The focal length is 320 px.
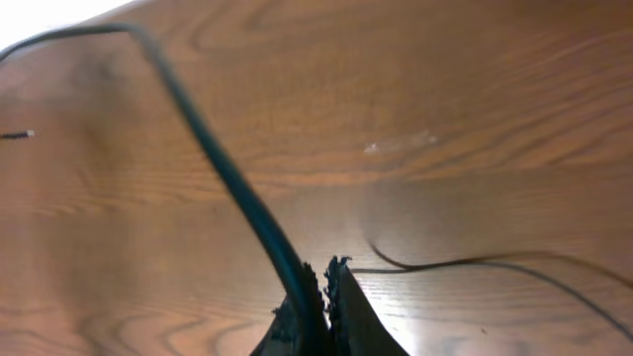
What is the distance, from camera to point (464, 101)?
0.36 metres

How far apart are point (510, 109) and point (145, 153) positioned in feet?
1.73

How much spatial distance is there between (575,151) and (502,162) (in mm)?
65

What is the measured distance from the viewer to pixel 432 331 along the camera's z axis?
371 mm

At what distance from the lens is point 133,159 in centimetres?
54.2

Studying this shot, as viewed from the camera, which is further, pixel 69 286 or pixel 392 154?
pixel 69 286

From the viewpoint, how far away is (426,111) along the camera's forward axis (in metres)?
0.37

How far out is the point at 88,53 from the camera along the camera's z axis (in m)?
0.58

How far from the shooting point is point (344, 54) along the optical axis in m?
0.41

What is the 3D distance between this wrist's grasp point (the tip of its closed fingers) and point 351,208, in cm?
31.5

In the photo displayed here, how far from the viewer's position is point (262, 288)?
45.3 cm

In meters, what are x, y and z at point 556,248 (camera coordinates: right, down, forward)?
(0.250, 0.074, 0.327)

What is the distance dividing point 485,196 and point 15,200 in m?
0.87

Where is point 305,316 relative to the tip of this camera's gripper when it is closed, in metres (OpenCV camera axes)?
(-0.002, -0.004, -0.025)

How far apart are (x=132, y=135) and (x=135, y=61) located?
126mm

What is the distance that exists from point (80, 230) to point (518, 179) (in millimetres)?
705

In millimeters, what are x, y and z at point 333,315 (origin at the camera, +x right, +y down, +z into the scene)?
(4, 30, 69)

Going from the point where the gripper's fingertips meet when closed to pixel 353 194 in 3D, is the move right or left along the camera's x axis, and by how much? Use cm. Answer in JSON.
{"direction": "right", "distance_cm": 5.1}

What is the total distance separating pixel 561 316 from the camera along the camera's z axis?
325 mm

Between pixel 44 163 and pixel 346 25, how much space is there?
640mm

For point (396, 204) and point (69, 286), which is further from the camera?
point (69, 286)

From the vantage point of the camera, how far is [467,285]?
1.174 ft

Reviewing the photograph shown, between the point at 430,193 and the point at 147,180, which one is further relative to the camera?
the point at 147,180

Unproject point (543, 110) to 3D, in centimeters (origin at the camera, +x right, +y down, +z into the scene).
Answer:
(24.0, -6.9, 33.2)

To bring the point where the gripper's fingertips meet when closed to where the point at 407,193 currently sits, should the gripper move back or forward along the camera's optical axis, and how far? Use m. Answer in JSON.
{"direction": "forward", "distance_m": 0.286}

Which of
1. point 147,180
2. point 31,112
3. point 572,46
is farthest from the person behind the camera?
point 31,112

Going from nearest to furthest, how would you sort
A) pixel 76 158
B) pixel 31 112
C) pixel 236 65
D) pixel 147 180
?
pixel 236 65 → pixel 147 180 → pixel 76 158 → pixel 31 112
